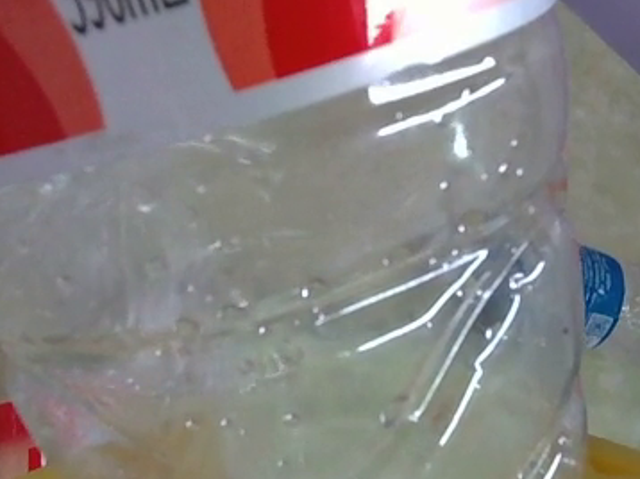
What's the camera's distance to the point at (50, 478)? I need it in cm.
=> 8
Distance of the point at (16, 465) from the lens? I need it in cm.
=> 27
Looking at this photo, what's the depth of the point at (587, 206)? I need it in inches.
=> 20
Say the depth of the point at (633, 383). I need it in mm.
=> 450
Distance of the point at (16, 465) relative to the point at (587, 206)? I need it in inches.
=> 16
